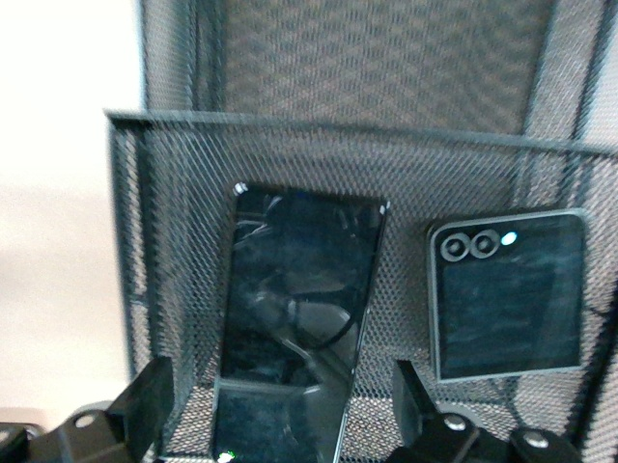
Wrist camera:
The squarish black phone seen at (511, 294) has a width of 72 millimetres.
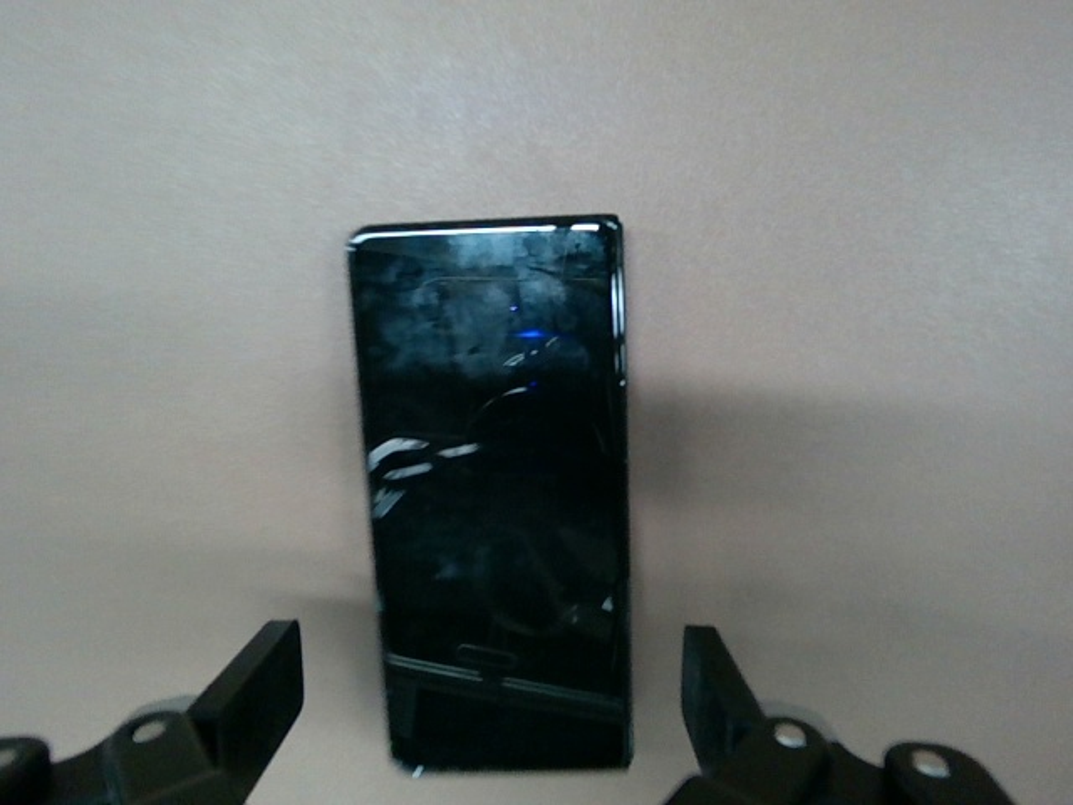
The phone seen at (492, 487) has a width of 70 millimetres.
